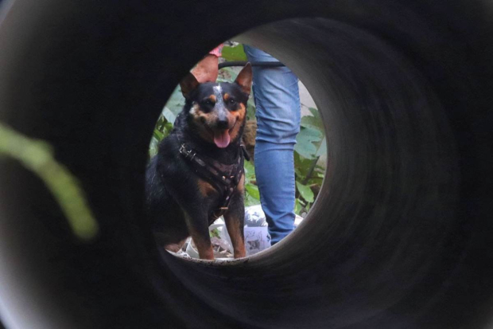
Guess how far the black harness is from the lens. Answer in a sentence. Seen from the camera, the black harness lies at a depth of 298 centimetres.
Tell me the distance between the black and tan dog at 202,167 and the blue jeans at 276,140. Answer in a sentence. The 3D distance between the black and tan dog at 202,167 and the blue jeans at 276,140 comes to 26 centimetres.
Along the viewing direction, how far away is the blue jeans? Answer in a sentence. The blue jeans is at a depth of 284 centimetres.
